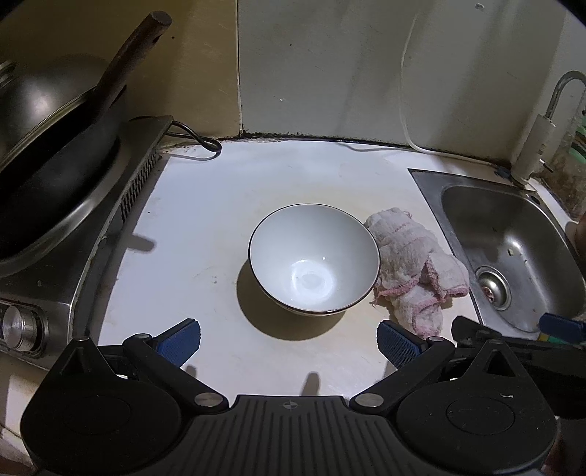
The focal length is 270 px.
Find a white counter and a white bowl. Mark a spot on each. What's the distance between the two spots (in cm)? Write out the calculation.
White counter: pixel (205, 227), depth ≈ 33.6 cm
White bowl: pixel (314, 259), depth ≈ 29.5 cm
Gap across the image ≈ 13.9 cm
Depth gap = 33.6 − 29.5 = 4.1 cm
Straight-line distance = √(gap across the image² + depth gap²) = √(13.9² + 4.1²) = 14.5 cm
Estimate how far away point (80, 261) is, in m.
0.195
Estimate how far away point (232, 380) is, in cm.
22.6
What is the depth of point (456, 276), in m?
0.246
